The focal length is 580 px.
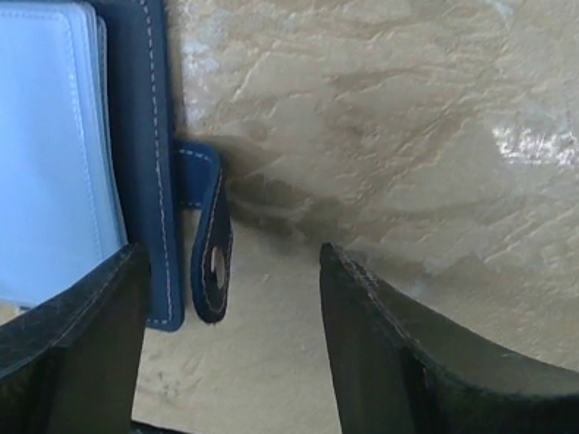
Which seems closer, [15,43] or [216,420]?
[15,43]

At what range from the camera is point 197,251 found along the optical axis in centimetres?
12.3

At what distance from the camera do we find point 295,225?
0.542 feet

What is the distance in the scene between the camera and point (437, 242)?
16.1 cm

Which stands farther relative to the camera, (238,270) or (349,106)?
(238,270)

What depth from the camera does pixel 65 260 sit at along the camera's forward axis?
0.550 ft

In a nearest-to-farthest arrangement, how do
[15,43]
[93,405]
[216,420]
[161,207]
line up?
[93,405] → [15,43] → [161,207] → [216,420]

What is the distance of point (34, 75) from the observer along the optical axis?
140mm

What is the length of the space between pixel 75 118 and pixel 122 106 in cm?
1.2

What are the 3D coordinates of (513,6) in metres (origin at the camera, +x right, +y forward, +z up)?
(0.050, 0.131, 0.047)

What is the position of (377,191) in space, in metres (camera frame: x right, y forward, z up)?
(0.023, 0.157, 0.007)

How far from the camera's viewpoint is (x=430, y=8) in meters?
0.13

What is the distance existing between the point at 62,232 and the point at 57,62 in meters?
0.05

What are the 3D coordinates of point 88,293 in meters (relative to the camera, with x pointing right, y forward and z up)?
(-0.037, 0.103, -0.014)

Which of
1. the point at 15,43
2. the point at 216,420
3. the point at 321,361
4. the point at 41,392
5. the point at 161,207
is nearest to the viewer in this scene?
the point at 41,392

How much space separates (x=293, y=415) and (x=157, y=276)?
0.07 metres

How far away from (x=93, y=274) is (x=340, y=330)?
0.169 feet

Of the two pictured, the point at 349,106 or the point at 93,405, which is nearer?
the point at 93,405

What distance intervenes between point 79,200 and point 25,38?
0.04 meters

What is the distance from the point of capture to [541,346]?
0.17 metres

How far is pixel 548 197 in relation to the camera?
0.15 meters

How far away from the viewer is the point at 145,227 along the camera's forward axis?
161 millimetres

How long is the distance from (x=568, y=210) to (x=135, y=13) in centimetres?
11.9
